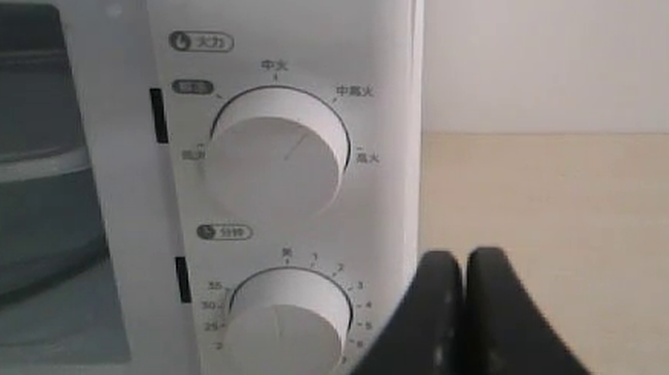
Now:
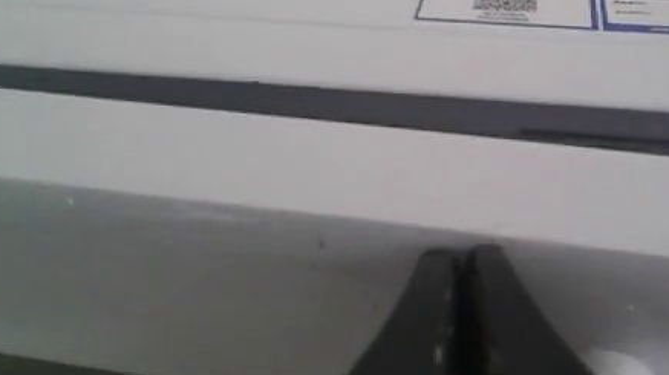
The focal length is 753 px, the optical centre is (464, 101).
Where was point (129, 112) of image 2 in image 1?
out of view
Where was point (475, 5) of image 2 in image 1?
out of view
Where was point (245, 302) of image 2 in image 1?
out of view
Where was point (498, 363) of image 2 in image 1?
on the gripper
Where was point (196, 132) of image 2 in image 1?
out of view
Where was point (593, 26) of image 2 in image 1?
out of view
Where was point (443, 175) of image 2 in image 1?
out of view
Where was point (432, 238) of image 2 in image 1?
out of view
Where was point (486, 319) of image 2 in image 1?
on the gripper
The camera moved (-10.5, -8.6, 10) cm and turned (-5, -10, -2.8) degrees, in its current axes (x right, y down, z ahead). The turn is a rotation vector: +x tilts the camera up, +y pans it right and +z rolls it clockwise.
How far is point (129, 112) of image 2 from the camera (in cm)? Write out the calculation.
In image 1: out of view, so can't triangulate
Depth ≈ 14.6 cm
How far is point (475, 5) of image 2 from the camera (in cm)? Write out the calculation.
In image 1: out of view, so can't triangulate
Depth ≈ 19.2 cm
